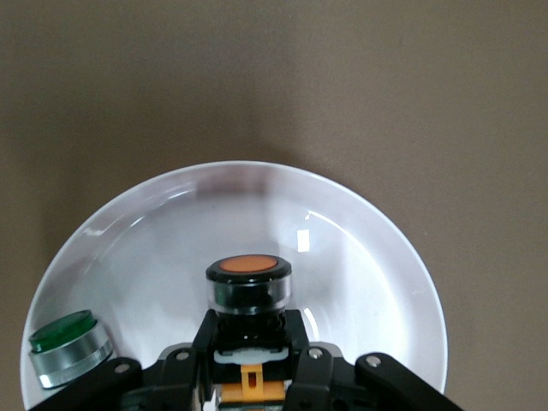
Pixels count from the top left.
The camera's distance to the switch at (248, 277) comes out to 0.117 meters.
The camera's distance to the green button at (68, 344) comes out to 0.121 meters.
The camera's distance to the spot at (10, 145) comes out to 0.141 meters.
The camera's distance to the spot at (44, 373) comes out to 0.120 meters.
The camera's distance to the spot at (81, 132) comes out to 0.142 meters.
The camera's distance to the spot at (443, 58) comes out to 0.150 meters.
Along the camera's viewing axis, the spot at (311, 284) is 0.152 meters out.
